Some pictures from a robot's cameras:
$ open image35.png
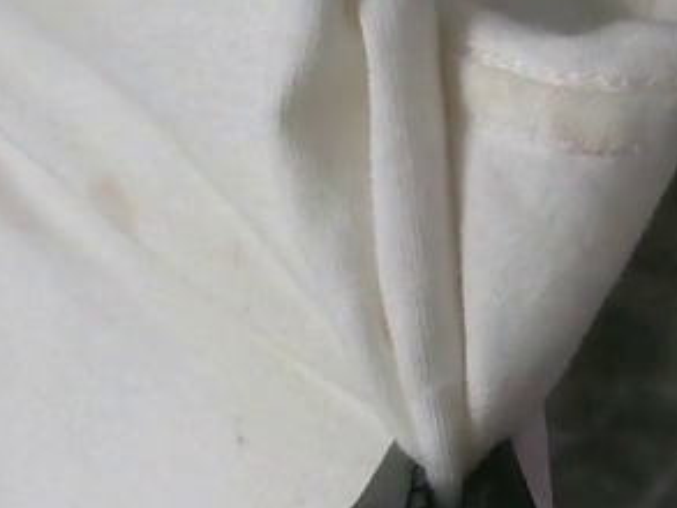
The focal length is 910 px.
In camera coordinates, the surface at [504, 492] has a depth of 10.8 centimetres.
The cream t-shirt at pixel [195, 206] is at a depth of 17.3 centimetres.
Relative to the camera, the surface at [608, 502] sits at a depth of 14.3 centimetres.
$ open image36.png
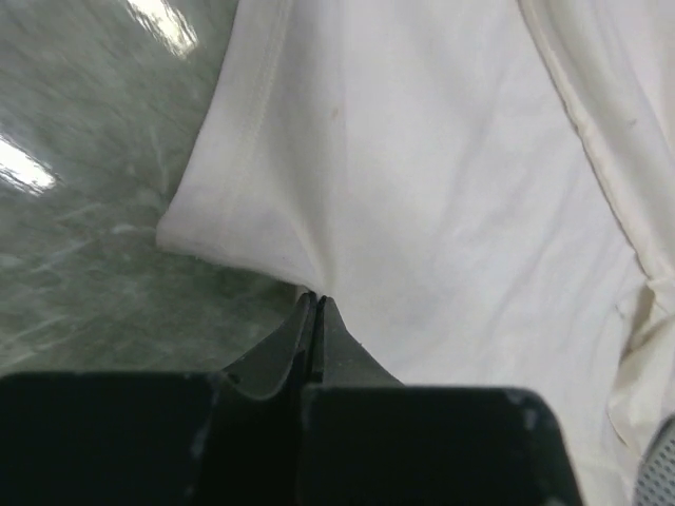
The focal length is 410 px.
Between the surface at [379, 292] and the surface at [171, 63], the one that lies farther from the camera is the surface at [379, 292].
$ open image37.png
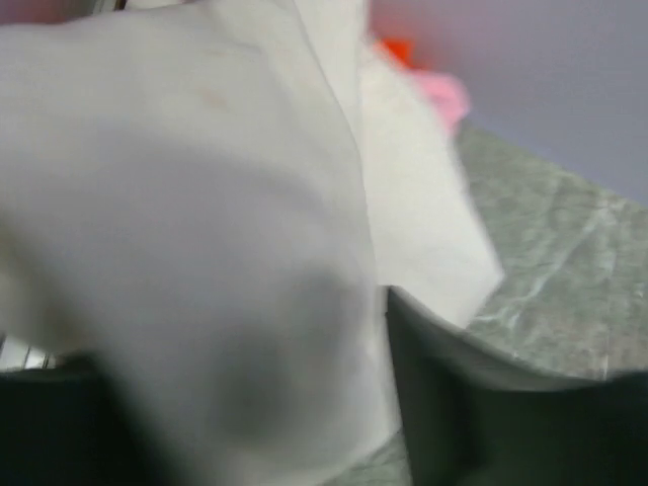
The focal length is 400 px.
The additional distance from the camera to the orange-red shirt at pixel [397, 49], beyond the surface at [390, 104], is 3.6 centimetres.
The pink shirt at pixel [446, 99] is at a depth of 24.0 centimetres.
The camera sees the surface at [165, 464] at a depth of 10.1 centimetres.
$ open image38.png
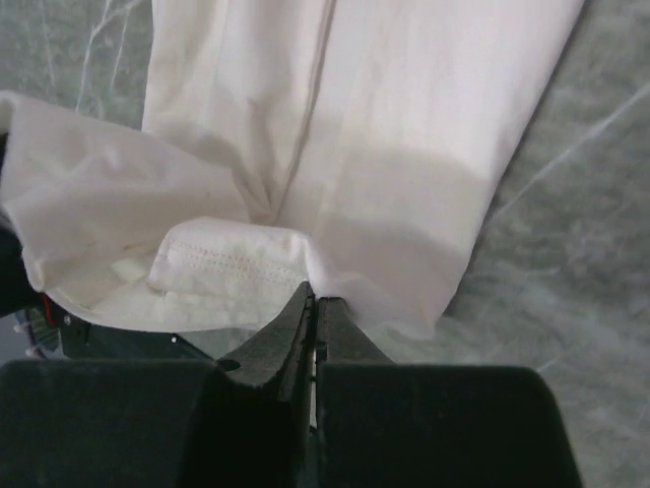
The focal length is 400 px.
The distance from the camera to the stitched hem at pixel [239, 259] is 15.1 centimetres.
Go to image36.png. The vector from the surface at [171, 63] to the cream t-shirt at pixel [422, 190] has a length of 13.3 centimetres.
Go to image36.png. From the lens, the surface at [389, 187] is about 21.2 centimetres away.
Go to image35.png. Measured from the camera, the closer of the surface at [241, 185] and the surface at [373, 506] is the surface at [373, 506].
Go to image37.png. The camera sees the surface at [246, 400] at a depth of 13.6 centimetres.
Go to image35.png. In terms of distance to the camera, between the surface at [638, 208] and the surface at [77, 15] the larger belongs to the surface at [77, 15].
